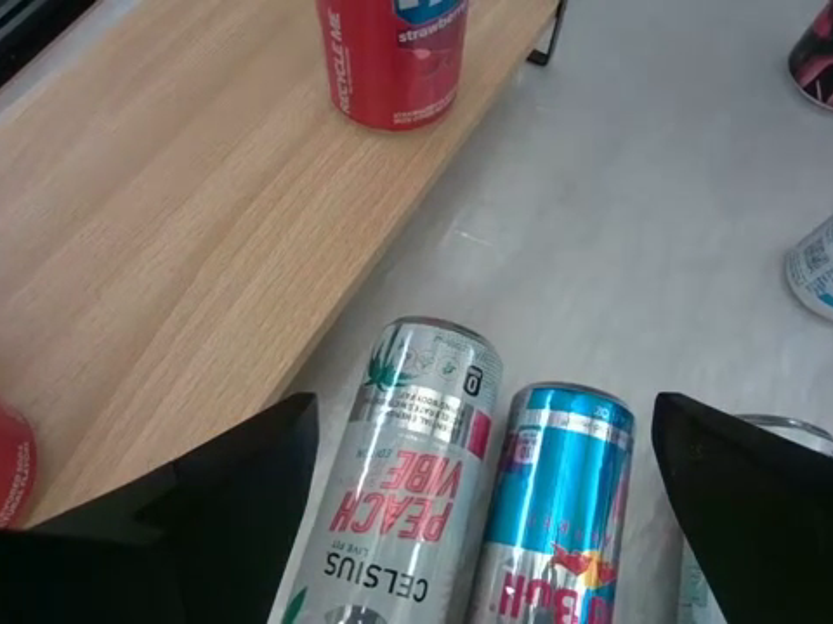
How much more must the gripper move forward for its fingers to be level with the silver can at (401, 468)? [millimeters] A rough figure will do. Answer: around 75 mm
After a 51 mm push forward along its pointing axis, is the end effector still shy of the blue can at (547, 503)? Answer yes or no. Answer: yes
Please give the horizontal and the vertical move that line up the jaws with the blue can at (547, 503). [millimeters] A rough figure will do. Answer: 32 mm right, 78 mm down
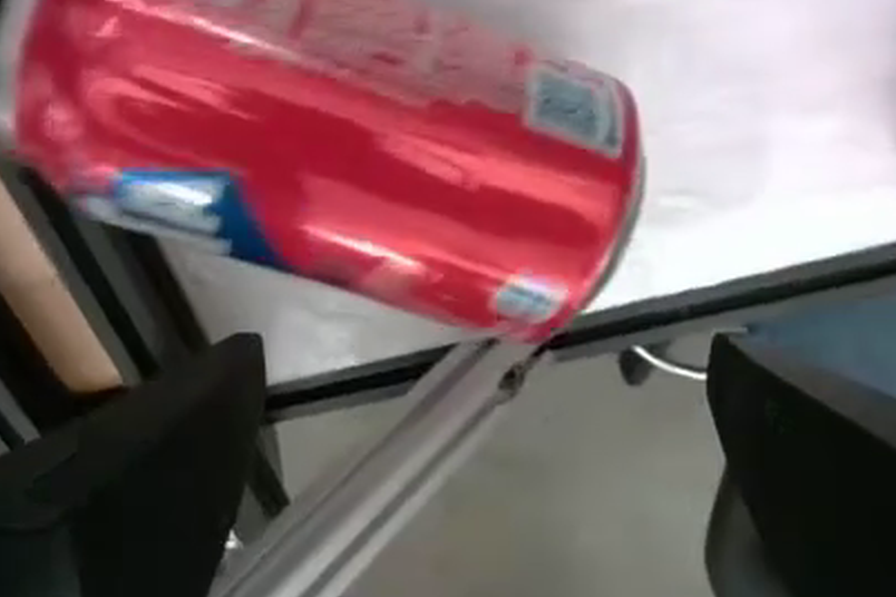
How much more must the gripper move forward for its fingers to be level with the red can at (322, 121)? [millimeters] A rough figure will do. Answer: around 33 mm
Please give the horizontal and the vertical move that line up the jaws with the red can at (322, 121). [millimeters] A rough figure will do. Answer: 27 mm left, 31 mm up
